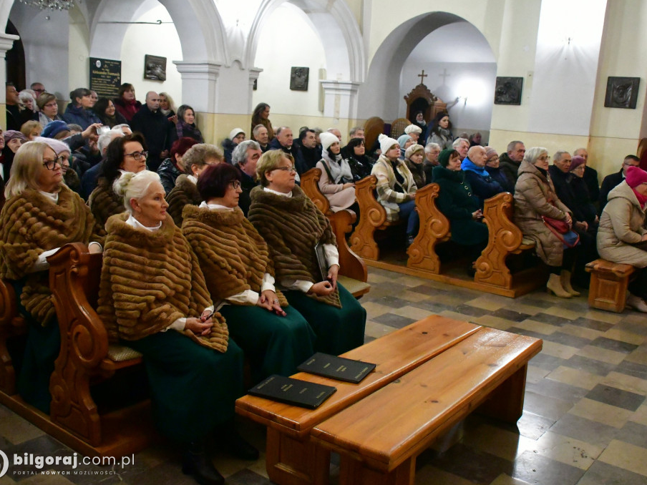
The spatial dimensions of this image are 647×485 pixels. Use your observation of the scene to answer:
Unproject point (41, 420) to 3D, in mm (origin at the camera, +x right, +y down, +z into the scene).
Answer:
(-1340, 844, 3130)

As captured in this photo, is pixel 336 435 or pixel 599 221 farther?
pixel 599 221

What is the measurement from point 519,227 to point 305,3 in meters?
6.41

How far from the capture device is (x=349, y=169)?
7425 millimetres

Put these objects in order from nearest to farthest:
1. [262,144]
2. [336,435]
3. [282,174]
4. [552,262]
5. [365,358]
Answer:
[336,435] → [365,358] → [282,174] → [552,262] → [262,144]

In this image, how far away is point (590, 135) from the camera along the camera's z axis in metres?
9.64

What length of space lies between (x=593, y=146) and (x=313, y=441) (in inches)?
343

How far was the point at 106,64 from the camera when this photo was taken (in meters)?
11.7

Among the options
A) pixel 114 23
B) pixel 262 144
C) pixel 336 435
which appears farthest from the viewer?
pixel 114 23

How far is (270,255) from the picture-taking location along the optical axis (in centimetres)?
360

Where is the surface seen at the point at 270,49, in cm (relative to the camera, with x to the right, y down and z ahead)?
(-114, -413, 1399)

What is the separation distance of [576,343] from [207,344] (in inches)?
122

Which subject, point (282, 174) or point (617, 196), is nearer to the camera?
point (282, 174)

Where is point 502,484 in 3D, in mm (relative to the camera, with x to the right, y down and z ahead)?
(791, 1073, 2873)

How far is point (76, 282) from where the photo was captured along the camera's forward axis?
281 centimetres

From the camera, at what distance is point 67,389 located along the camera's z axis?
116 inches

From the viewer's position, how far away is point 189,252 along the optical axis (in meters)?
3.07

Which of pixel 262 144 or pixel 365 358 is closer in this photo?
pixel 365 358

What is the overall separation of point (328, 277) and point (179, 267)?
3.32ft

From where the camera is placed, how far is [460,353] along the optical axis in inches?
124

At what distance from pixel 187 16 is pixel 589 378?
7.40 meters

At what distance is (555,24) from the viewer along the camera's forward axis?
31.6ft

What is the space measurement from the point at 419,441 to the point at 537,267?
4754 millimetres
